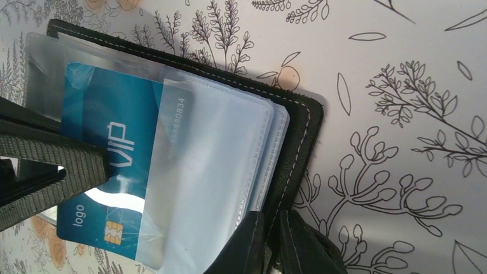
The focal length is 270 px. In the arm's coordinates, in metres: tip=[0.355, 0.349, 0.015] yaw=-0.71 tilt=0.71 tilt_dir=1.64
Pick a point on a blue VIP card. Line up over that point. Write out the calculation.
Blue VIP card: at (111, 105)
Spot straight below the gripper: (276, 225)
Error right in the picture: about -0.064 m
Error up in the picture: about 0.045 m
Picture right, in the arm's axes = (cos(yaw), sin(yaw)) = (cos(-0.71), sin(-0.71)) = (0.758, -0.652)
Picture up, in the arm's axes = (-sin(yaw), cos(yaw)) = (0.652, 0.758)
Move = error right * picture right + error up * picture up = -0.064 * (0.758, -0.652) + 0.045 * (0.652, 0.758) = (-0.019, 0.076) m
New position = tip + move = (0.355, 0.349) + (-0.019, 0.076) = (0.336, 0.425) m
Length of the move = sqrt((-0.019)^2 + 0.076^2) = 0.078 m
Lined up before moving (within 0.02 m)? 0.078 >= 0.02, so no
